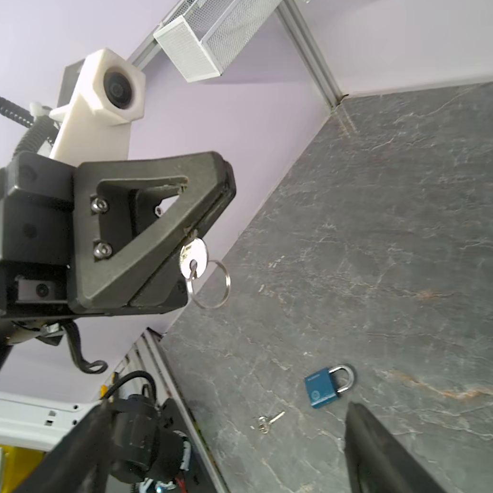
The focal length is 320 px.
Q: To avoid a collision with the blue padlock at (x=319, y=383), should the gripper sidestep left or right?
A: left
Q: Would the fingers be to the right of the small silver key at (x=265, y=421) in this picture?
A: no
